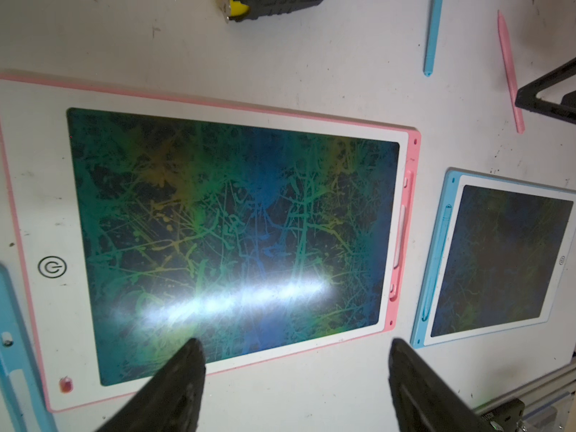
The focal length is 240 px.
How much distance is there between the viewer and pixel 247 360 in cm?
20.3

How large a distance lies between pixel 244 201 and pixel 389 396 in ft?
0.896

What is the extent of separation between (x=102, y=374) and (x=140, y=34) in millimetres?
205

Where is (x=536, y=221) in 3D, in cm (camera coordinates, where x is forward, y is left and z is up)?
(30.6, -32.9, -0.7)

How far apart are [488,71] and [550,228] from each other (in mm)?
237

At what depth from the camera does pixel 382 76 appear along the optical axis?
19.7 cm

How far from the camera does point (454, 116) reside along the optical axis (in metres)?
0.231

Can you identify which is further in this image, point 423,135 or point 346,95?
point 423,135

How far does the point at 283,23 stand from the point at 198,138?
3.70 inches

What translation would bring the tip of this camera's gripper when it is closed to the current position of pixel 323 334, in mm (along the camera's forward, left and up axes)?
(129, -29, -54)

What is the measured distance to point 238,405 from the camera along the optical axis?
0.212m

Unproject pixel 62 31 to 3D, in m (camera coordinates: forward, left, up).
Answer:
(0.131, 0.118, 0.091)

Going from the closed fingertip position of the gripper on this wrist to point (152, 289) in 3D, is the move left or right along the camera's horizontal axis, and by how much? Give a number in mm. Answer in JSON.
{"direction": "left", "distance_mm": 96}

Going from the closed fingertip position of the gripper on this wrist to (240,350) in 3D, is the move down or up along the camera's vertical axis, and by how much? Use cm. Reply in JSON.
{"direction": "down", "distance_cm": 5.3}

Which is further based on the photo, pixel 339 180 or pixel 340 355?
pixel 340 355

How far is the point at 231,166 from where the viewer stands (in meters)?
0.170

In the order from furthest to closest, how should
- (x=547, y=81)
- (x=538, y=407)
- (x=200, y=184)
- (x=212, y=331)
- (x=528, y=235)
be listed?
(x=538, y=407) > (x=528, y=235) > (x=547, y=81) > (x=212, y=331) > (x=200, y=184)

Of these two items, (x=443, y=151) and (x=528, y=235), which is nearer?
(x=443, y=151)

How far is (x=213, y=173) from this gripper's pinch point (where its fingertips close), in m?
0.118

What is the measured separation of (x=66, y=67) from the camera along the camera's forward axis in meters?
0.134

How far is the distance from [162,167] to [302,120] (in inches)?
3.98

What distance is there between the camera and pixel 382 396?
273 mm

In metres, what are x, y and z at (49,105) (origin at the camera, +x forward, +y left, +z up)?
(0.135, 0.129, 0.056)

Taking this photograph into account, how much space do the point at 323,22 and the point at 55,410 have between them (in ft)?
1.010

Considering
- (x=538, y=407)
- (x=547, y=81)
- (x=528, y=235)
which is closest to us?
(x=547, y=81)

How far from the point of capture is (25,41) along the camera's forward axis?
0.127m

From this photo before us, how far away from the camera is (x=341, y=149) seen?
0.642 ft
